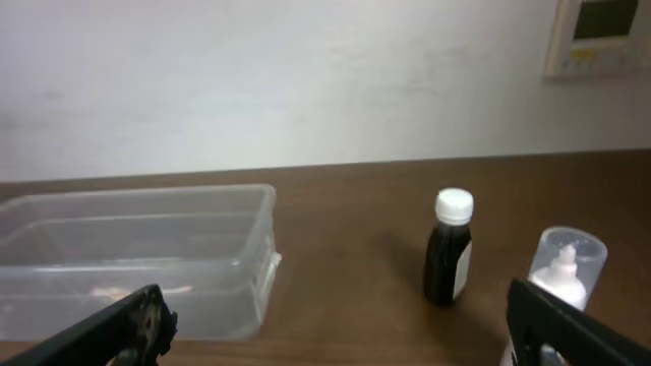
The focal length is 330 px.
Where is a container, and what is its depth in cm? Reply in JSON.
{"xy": [94, 244], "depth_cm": 41.2}
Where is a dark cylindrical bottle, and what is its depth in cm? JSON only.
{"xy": [451, 242], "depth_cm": 29.0}
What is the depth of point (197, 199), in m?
0.375
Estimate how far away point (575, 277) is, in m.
0.173
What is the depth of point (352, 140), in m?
0.628
